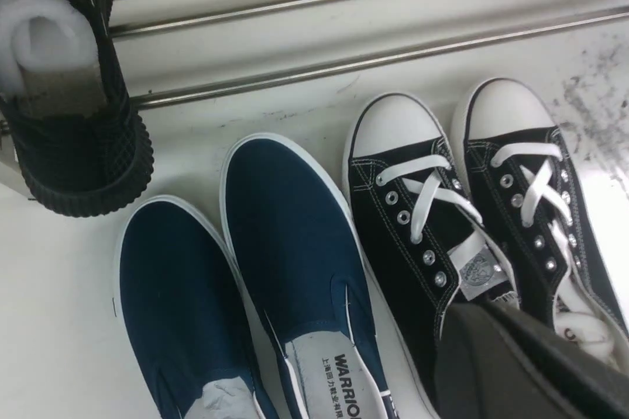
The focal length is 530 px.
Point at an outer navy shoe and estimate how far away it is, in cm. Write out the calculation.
Pixel: (289, 234)
Endpoints: (251, 298), (362, 264)
Span in the image = sqrt((362 - 251)^2 + (298 - 264)^2) = 116 px
True span ≈ 8.5 cm
Depth = focal length * true span / span in the image = 530 * 8.5 / 116 = 38.8 cm
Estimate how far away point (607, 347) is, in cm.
35.7
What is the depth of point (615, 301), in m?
0.374
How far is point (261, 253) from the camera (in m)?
0.367
